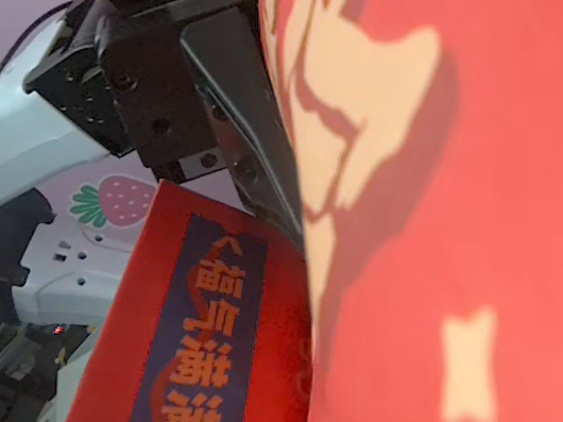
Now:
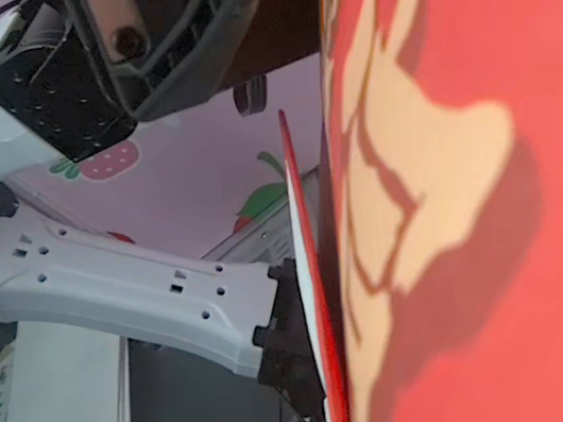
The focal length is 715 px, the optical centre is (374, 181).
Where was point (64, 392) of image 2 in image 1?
out of view
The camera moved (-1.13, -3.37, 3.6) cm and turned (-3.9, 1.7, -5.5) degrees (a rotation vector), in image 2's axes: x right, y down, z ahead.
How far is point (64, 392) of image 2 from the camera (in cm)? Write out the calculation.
In image 1: out of view, so can't triangulate
Depth by eye ≈ 81.4 cm
